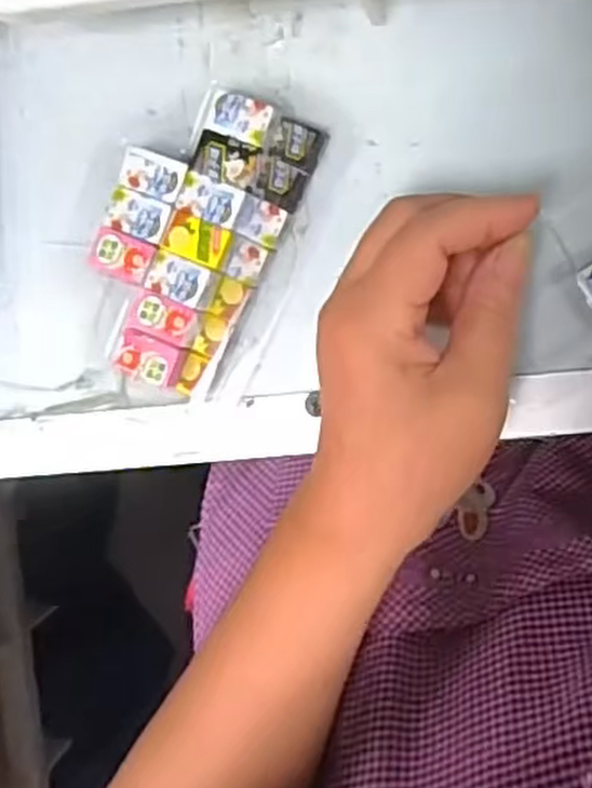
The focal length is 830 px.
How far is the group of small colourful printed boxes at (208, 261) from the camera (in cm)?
32.7
